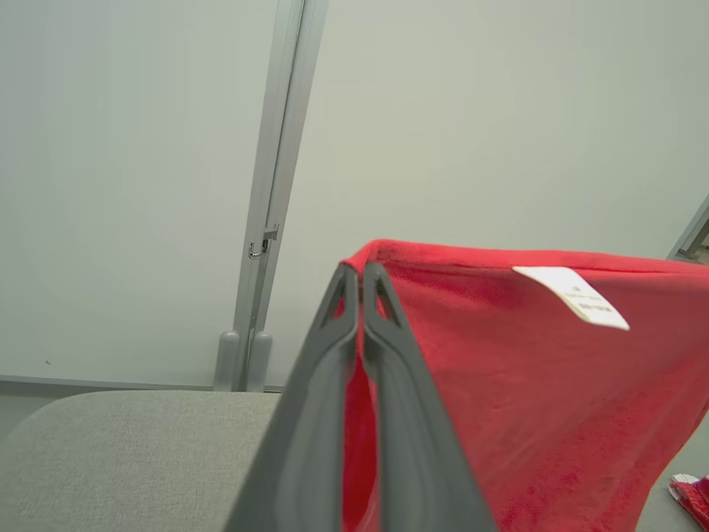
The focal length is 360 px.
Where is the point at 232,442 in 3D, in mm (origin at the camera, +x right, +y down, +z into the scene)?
(-139, 202, 411)

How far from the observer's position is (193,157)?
1.771 ft

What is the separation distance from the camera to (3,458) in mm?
349

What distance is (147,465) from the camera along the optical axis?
1.205 feet

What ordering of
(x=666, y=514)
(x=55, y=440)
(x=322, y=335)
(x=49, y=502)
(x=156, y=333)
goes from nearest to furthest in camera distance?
(x=322, y=335), (x=49, y=502), (x=55, y=440), (x=666, y=514), (x=156, y=333)

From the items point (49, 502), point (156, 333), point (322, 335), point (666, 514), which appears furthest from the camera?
point (156, 333)

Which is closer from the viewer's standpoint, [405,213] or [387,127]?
[387,127]

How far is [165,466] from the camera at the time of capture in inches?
14.60

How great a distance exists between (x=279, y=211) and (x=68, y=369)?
0.541 m

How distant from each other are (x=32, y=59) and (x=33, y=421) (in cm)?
44.7

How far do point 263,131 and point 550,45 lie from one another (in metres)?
0.478

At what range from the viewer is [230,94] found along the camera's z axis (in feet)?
1.651

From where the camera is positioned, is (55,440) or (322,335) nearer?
(322,335)

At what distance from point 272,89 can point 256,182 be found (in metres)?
0.144

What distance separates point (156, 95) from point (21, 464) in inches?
18.30

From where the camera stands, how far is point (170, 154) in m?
0.530

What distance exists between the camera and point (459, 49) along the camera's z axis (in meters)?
0.538

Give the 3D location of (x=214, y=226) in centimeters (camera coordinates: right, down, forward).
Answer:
(-23.8, -6.8, 60.8)

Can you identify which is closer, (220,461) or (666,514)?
(220,461)

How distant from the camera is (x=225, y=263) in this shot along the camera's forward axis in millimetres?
649

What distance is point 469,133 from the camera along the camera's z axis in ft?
2.008

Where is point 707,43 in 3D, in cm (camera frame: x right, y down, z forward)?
(63.6, -39.9, 60.6)

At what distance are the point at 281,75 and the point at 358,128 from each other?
5.52 inches
